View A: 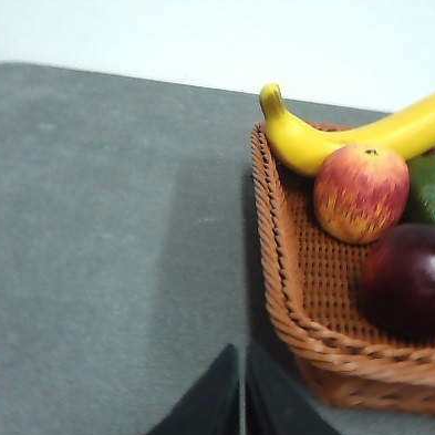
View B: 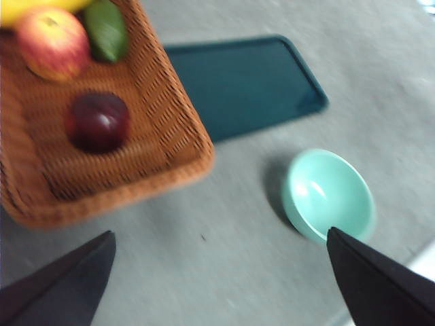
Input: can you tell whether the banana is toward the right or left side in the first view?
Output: right
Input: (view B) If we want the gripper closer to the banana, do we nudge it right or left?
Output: left
